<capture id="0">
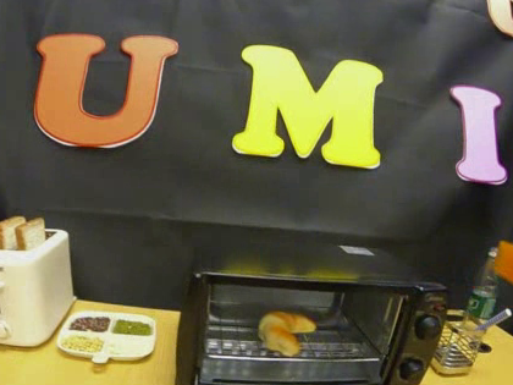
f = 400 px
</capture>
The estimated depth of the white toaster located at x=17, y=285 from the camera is 43.5 cm.
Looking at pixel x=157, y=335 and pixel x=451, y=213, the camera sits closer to pixel x=157, y=335.
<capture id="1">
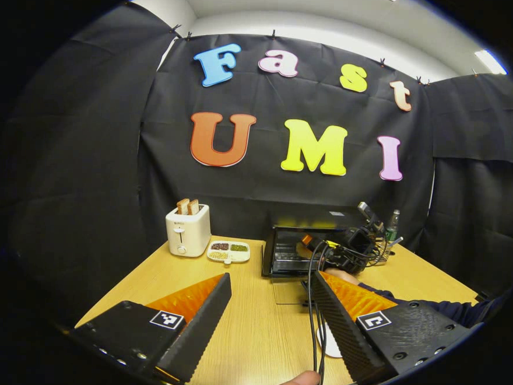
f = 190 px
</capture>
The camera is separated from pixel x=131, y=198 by 70.6 cm.
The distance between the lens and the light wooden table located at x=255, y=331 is 27.1 cm.
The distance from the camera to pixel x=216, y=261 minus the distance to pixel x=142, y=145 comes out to -18.7 cm.
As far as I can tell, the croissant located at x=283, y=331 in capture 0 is 42.4 cm from the camera.
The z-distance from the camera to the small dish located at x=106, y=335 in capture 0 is 51.5 cm.
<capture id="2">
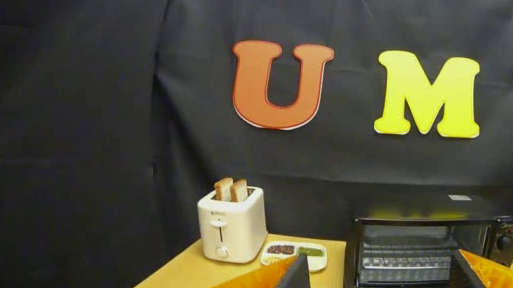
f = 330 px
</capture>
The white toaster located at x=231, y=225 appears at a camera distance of 65.1 cm.
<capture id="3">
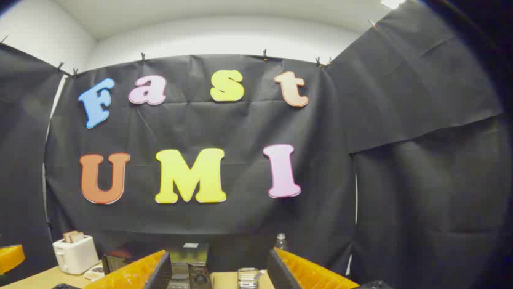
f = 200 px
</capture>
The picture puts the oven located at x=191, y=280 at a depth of 41.3 cm.
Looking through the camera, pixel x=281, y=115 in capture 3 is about 110.0 cm away.
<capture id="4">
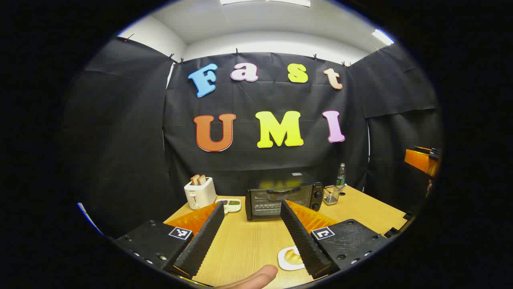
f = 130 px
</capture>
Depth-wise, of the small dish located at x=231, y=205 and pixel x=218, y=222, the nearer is pixel x=218, y=222.
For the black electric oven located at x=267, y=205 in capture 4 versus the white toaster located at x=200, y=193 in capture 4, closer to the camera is the black electric oven.
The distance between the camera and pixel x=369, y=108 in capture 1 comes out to 80.1 cm.
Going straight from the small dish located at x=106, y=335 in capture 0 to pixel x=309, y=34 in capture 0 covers 79.4 cm.
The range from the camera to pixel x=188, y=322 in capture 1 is 7.0 cm.
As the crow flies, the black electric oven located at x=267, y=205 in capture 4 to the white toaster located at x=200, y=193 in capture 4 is 31.7 cm.
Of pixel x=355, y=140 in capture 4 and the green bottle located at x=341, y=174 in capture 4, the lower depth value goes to the green bottle located at x=341, y=174 in capture 4.
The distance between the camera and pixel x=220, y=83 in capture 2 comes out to 96.4 cm.
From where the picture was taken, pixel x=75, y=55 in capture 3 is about 106.8 cm away.
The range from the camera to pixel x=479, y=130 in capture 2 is 76.9 cm.
